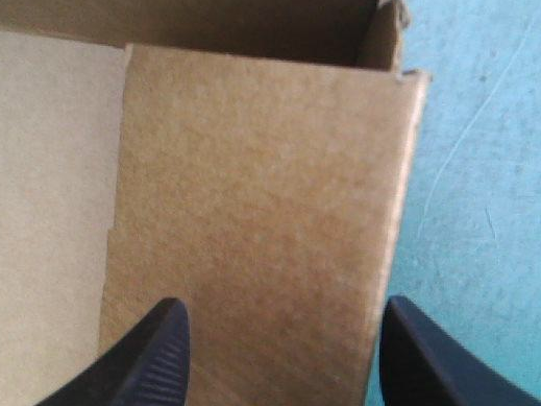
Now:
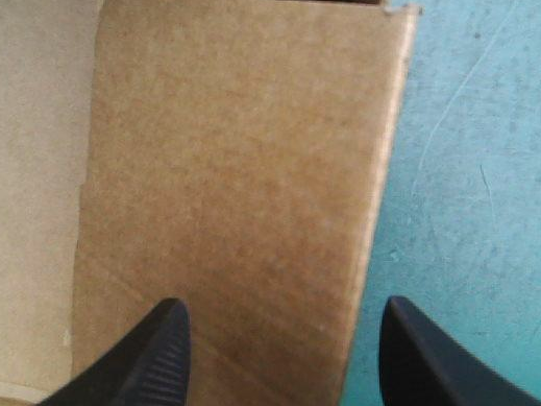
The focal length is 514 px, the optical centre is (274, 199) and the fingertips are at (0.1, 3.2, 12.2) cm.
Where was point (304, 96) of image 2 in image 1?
[320, 156]
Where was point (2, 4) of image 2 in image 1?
[15, 51]
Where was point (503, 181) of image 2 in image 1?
[509, 224]
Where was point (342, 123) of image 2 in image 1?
[356, 184]
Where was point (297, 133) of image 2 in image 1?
[313, 191]
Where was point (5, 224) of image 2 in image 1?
[17, 267]
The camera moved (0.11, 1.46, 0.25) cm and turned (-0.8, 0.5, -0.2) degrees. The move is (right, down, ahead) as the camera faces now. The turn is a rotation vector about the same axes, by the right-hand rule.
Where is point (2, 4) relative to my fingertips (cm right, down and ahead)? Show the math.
In image 1: (15, 51)
Lens distortion: small
Without the rotation = (15, 51) rotated by (0.8, -0.5, 0.2) degrees = (9, 42)
Parallax in y = 42 - 4 = 38 px
Pixels from centre = 42 - 199 = -157 px
Depth = (focal length * move down - pixels from centre * move ahead) / parallax = (514 * 1.46 - (-157) * 0.25) / 38 = (750.44 - (-39.25)) / 38 = 789.69 / 38 = 20.8 cm
Right of the camera = (x - centre x) * depth / focal length = (2 - 274) * 20.8 / 514 = -11.0 cm
Down from the camera = (y - centre y) * depth / focal length = (4 - 199) * 20.8 / 514 = -7.9 cm
Offset = (right, down, depth) - fingertips = (-11.0, -7.9, 20.8) - (0.1, 3.2, 12.2) = (-11.1, -11.1, 8.6) cm
Would closing now pinch that exact spot? no
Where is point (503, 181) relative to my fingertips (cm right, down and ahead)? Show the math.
In image 1: (509, 224)
Lens distortion: small
Without the rotation = (509, 224) rotated by (0.8, -0.5, 0.2) degrees = (503, 218)
Parallax in y = 218 - 181 = 37 px
Pixels from centre = 218 - 199 = 19 px
Depth = (focal length * move down - pixels from centre * move ahead) / parallax = (514 * 1.46 - 19 * 0.25) / 37 = (750.44 - 4.75) / 37 = 745.69 / 37 = 20.2 cm
Right of the camera = (x - centre x) * depth / focal length = (503 - 274) * 20.2 / 514 = 9.0 cm
Down from the camera = (y - centre y) * depth / focal length = (181 - 199) * 20.2 / 514 = -0.7 cm
Offset = (right, down, depth) - fingertips = (9.0, -0.7, 20.2) - (0.1, 3.2, 12.2) = (8.9, -3.9, 8.0) cm
Would closing now pinch that exact spot? no
